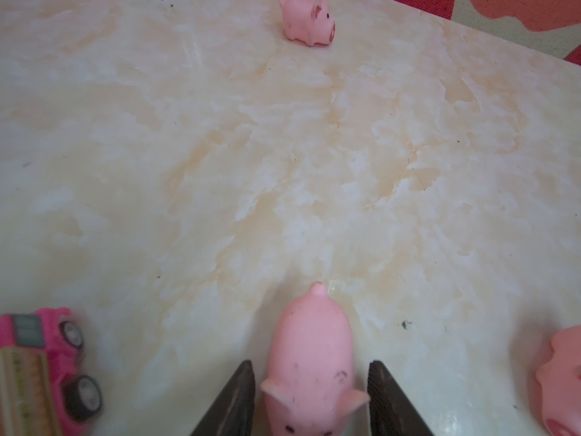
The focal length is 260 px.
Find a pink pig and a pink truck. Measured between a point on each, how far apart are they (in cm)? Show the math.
Pink pig: at (312, 399), depth ~ 7.7 cm
Pink truck: at (25, 405), depth ~ 6.6 cm
Gap in the image plane ~ 7.4 cm
Depth gap = 7.7 - 6.6 = 1.1 cm
Total distance = sqrt(gap in the image plane**2 + depth gap**2) = sqrt(7.4**2 + 1.1**2) = 7.5 cm
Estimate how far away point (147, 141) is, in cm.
15.4
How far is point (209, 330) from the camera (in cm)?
10.7
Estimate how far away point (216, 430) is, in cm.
6.3
